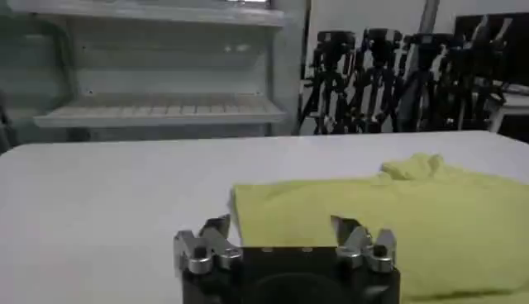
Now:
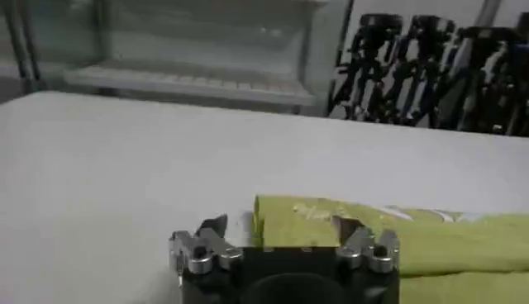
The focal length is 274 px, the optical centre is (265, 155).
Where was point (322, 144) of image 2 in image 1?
[297, 162]
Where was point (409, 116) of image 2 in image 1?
[374, 119]
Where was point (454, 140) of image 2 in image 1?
[411, 141]
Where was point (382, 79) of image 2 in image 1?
[344, 89]
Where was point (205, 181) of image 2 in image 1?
[196, 212]
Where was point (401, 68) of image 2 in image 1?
[360, 78]
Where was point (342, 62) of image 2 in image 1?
[306, 76]
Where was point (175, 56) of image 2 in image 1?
[145, 87]
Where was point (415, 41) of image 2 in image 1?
[369, 52]
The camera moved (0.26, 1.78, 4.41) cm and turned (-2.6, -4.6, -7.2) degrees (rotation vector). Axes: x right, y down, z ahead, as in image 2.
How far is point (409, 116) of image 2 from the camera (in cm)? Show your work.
Same point in image 1: (374, 119)
Lens distortion: small
With the camera's turn undone = (374, 119) rotated by (2.6, 4.6, 7.2) degrees = (406, 121)
Parallax in y = 121 - 116 = 5 px, too small to triangulate
Depth: about 134.3 cm
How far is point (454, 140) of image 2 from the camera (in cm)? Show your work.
Same point in image 1: (411, 141)
Lens distortion: small
With the camera's turn undone = (411, 141) rotated by (2.6, 4.6, 7.2) degrees = (442, 148)
Parallax in x = 442 - 454 = -12 px
Pixels from centre = 442 - 265 = 177 px
Depth = (focal length * move right - pixels from centre * move ahead) / parallax = (274 * 0.26 - 177 * 4.41) / (-12) = (71.24 - 780.57) / (-12) = -709.33 / (-12) = 59.1 cm
